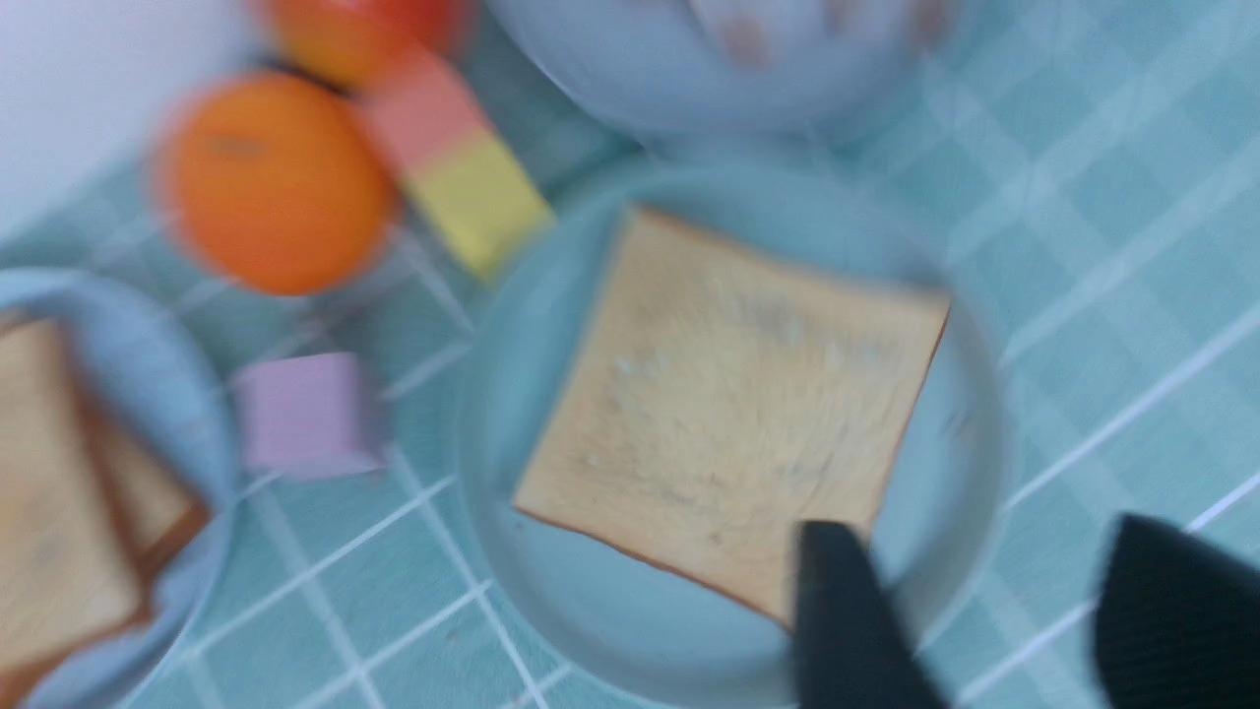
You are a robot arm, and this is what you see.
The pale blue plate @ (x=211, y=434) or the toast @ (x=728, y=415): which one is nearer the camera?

The toast.

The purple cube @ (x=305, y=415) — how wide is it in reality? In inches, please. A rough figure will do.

2in.

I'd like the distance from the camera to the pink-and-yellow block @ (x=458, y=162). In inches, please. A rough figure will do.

12in.

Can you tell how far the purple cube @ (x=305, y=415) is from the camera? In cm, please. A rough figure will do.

29cm.

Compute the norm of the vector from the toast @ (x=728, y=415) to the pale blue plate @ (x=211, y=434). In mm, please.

193mm.

